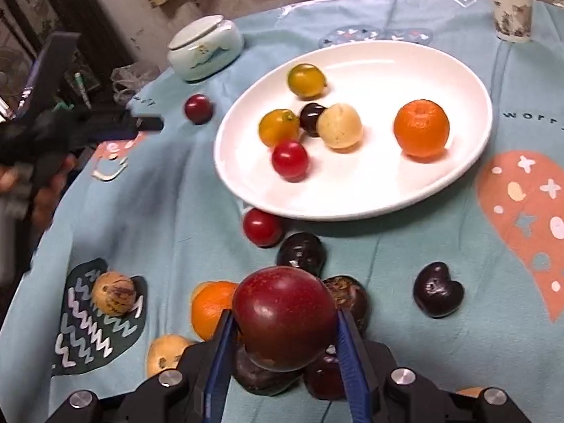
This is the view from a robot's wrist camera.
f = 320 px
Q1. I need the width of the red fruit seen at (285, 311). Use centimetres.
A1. About 3.4 centimetres, judging by the image.

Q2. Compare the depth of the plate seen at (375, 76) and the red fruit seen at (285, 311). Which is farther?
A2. The plate is the farther one.

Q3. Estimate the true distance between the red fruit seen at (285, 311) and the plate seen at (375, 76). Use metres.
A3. Somewhere around 0.299 metres.

